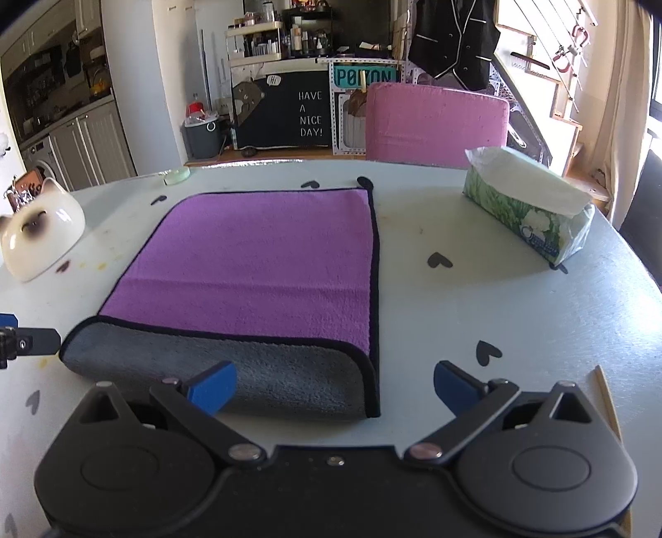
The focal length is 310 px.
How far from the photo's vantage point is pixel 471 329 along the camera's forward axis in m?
0.247

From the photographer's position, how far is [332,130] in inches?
65.15

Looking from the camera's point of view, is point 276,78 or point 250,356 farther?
point 276,78

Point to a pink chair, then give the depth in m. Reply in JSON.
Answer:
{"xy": [437, 120], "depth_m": 1.295}

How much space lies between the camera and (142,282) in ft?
0.956

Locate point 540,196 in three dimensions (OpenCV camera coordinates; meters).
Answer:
(0.231, -0.103, 0.284)

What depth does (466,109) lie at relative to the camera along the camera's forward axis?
1246mm

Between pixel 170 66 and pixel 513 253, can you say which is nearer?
pixel 513 253

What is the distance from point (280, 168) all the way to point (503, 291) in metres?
0.385

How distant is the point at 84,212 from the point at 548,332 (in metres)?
0.752

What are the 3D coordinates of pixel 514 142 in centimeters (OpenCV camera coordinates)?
(108.2, -88.6, 151.8)

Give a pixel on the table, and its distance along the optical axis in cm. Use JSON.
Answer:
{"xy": [497, 315], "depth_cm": 25.6}

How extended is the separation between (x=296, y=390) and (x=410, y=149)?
1.460 meters

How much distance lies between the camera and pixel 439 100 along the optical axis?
4.043ft

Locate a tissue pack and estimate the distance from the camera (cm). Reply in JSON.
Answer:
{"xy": [530, 207], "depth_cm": 29.4}

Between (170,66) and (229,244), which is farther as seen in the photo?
(170,66)

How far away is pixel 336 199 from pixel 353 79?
1400mm

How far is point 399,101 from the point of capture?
1.247 meters

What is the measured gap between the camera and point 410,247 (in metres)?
0.325

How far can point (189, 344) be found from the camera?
0.229 metres
